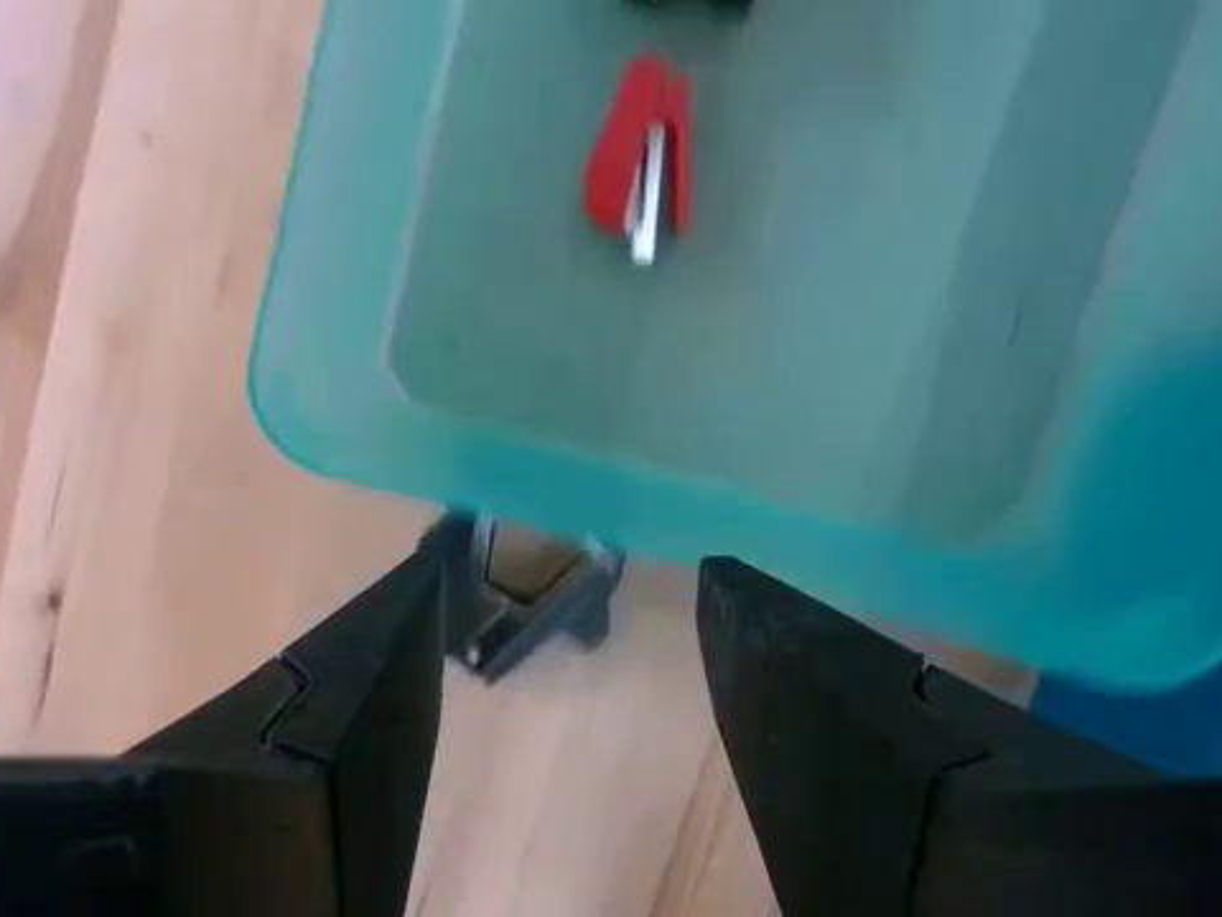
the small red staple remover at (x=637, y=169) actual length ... 2 in
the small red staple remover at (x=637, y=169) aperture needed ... 1 in
